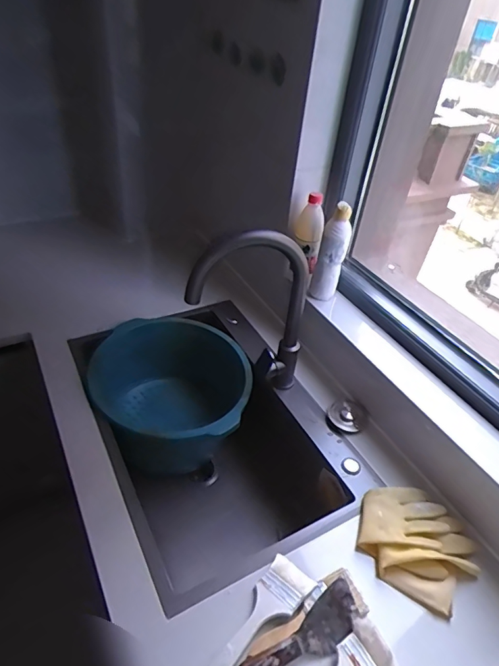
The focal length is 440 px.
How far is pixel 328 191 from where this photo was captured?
3.485 ft

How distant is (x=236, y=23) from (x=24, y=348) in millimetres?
919

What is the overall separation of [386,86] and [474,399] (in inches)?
26.51

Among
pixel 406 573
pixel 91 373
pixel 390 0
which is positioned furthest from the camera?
pixel 91 373

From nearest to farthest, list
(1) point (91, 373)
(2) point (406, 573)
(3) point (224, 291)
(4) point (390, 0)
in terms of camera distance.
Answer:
(2) point (406, 573), (4) point (390, 0), (1) point (91, 373), (3) point (224, 291)

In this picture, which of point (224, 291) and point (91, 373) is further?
point (224, 291)

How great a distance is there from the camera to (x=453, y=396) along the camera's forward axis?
36.40 inches

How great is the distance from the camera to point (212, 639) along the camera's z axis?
0.66 meters

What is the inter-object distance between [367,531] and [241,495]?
1.299ft

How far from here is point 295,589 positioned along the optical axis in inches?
26.66

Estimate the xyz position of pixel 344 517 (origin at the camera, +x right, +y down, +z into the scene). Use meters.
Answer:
(0.170, 0.329, 0.791)

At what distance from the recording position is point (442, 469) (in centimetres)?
93.0

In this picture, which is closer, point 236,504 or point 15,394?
point 236,504

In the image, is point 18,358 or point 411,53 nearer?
point 411,53

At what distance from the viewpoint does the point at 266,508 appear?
3.530ft

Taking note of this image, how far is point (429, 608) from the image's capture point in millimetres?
681

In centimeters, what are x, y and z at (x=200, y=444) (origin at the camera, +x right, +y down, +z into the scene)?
(-11.9, 26.9, 107.5)

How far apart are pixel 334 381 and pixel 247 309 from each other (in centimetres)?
37.6

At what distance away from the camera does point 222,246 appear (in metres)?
0.74

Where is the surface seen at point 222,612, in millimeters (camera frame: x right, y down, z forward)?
(-41, 424, 675)

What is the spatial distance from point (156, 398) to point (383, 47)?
94.2 cm

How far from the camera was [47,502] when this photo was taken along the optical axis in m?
1.44

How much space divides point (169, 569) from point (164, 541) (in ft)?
0.21
